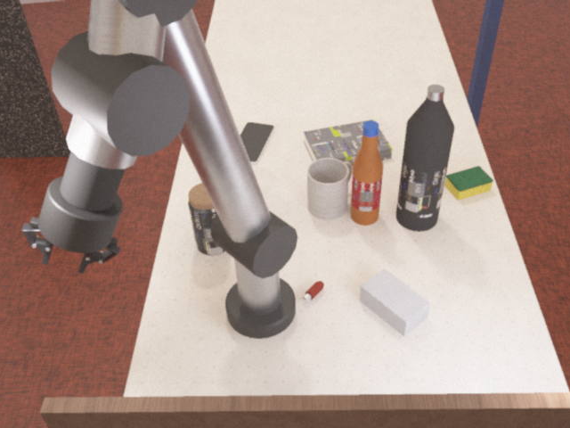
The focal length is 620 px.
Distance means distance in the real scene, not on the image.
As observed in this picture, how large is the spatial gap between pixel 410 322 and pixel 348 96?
76.7 centimetres

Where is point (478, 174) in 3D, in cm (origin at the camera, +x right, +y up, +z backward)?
(42.3, 8.7, -134.6)

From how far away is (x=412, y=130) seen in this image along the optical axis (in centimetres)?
112.5

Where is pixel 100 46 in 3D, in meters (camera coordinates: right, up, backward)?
(-0.176, 0.160, -0.600)

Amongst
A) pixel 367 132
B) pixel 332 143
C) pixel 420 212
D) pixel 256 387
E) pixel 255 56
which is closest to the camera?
pixel 256 387

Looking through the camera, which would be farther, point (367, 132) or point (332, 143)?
point (332, 143)

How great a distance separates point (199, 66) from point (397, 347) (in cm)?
61.1

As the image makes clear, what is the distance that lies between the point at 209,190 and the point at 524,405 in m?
0.48

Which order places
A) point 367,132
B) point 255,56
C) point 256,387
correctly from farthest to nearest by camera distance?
1. point 255,56
2. point 367,132
3. point 256,387

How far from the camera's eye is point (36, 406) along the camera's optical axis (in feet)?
6.45

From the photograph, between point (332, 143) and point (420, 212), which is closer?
point (420, 212)

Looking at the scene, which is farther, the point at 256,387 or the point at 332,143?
the point at 332,143

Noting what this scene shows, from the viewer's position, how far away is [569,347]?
2.05 metres

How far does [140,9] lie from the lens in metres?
0.59

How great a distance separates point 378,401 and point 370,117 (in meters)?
0.97

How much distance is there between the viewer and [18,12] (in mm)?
2419

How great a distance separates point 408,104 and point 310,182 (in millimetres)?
493

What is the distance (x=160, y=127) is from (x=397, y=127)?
100.2cm

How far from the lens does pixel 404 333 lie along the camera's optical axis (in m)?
1.07

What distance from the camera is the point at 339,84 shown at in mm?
1691

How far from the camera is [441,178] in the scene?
1.19 metres

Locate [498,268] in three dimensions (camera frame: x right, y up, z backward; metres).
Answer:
(0.412, -0.106, -1.188)

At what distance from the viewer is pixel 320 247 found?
1246 millimetres
